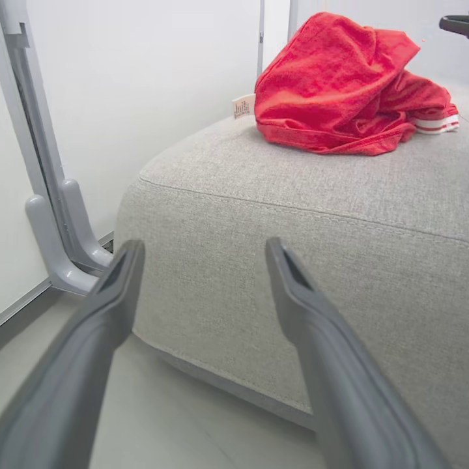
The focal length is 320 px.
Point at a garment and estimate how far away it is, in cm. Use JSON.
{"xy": [342, 105], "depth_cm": 30.2}
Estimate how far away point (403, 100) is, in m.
0.32
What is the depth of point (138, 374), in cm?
52.1
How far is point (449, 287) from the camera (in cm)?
22.7
